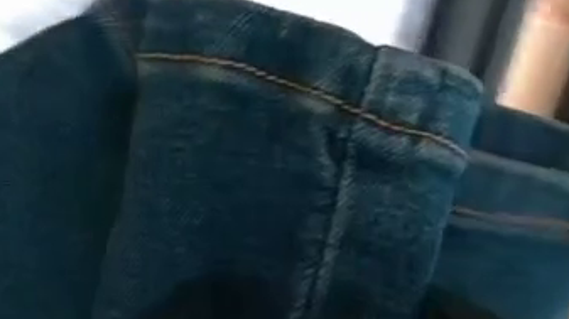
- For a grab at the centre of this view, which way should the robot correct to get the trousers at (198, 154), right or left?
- Left
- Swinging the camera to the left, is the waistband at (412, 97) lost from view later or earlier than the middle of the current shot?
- Earlier
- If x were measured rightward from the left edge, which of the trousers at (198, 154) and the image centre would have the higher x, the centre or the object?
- The centre
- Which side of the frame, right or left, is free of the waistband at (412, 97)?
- Left
